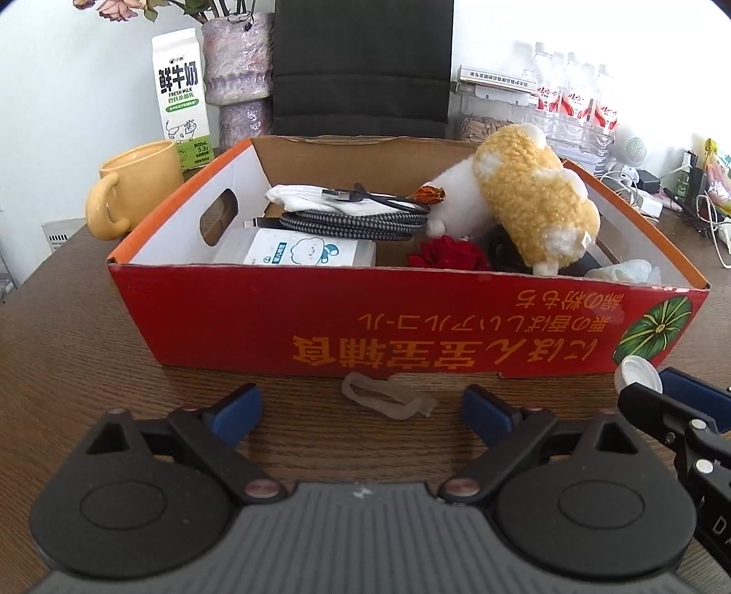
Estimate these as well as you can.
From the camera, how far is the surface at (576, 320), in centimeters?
13.6 centimeters
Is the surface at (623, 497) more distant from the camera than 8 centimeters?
no
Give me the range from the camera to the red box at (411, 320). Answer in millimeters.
137 millimeters
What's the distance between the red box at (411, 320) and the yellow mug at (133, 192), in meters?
0.311 meters
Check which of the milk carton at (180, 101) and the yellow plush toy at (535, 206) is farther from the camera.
the milk carton
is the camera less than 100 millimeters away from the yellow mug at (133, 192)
no
